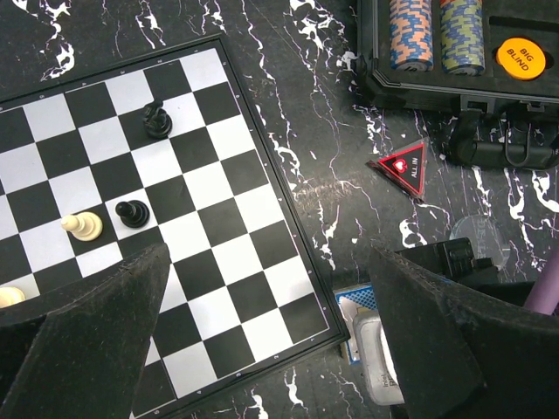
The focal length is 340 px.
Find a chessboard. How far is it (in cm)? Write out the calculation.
Position in the image: (249, 307)
Edges: (78, 78), (209, 393)
Span in the image = sqrt((209 - 78)**2 + (393 - 78)**2) = 341 px
Actual span ~ 30.2 cm
Distance from the camera = focal length * actual span / span in the image = 340 * 30.2 / 341 = 30.1 cm
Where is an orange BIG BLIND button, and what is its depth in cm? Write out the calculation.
Position in the image: (521, 57)
Edges: (505, 41), (539, 75)
Span in the image = sqrt((539 - 505)**2 + (75 - 41)**2) = 48 px
Actual span ~ 4.9 cm
Distance from the camera = focal length * actual span / span in the image = 340 * 4.9 / 48 = 34.7 cm
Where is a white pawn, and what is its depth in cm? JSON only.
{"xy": [86, 224], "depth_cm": 27.2}
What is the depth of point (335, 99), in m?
0.36
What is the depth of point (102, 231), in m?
0.29
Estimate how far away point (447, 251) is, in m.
0.24
